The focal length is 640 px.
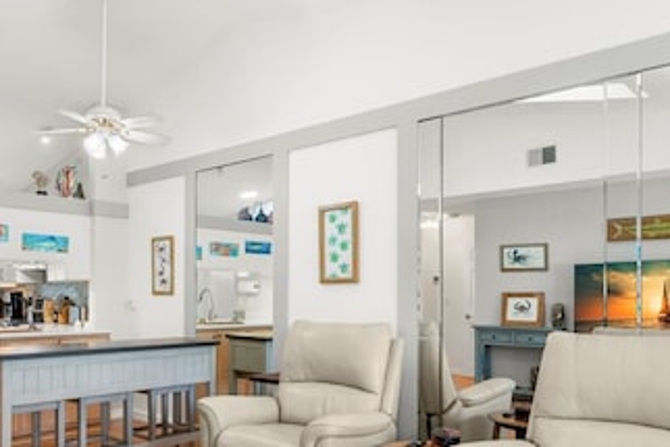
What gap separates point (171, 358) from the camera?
4573 millimetres

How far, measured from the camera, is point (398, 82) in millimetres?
4339

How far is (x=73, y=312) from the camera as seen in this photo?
19.0 feet

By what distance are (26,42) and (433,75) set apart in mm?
3044

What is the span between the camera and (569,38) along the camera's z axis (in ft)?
12.1

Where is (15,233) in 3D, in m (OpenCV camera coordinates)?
(-2.82, 0.08, 5.31)

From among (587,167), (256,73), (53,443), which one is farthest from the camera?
(256,73)

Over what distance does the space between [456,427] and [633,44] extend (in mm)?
2217

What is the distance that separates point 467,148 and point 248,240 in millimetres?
1876

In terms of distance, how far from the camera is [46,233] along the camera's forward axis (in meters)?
5.55

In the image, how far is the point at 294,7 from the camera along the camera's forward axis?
474 centimetres

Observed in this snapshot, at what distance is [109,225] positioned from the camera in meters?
5.95

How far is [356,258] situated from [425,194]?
0.62 meters

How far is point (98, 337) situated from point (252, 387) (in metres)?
1.56

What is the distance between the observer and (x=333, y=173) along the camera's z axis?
4.59m

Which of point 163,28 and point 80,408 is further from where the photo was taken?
point 163,28

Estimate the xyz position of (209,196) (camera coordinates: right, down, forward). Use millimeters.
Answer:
(-1086, -224, 5406)

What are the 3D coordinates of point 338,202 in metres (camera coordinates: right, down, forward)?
(0.00, -0.13, 4.54)

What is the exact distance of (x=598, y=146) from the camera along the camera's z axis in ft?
11.6

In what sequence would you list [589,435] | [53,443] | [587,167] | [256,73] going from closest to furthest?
1. [589,435]
2. [587,167]
3. [53,443]
4. [256,73]

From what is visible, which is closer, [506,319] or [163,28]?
[506,319]

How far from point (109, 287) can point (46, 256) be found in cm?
66

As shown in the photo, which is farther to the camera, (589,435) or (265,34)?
(265,34)
